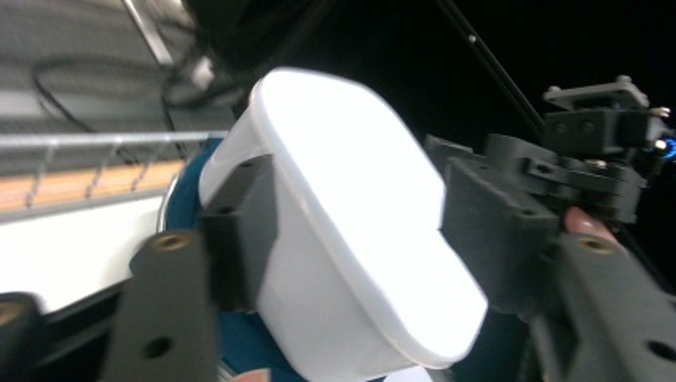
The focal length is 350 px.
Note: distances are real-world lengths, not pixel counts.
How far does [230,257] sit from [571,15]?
4.325 feet

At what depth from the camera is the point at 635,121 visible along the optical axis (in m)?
0.22

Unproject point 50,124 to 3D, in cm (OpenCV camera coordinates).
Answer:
(-94.7, -21.9, 112.8)

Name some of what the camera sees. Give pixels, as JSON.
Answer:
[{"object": "tub", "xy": [351, 239]}]

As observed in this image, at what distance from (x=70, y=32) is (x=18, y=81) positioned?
306mm

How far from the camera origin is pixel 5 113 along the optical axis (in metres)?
1.05

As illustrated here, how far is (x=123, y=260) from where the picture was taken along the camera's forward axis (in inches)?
7.39

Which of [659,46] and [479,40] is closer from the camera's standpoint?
[659,46]

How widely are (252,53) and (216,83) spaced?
270 mm

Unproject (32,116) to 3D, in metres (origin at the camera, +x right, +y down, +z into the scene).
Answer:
(-0.979, -0.239, 1.101)

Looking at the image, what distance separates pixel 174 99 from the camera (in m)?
1.61

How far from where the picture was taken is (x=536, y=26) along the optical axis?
108.7cm

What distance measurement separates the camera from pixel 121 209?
203 mm

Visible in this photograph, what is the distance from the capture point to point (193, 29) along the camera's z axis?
1720 mm

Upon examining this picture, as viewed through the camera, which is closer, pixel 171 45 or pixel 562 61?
pixel 562 61

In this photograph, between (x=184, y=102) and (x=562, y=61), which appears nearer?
(x=562, y=61)

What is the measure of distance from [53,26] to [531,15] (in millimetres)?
1676

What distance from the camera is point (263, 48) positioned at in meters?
1.54
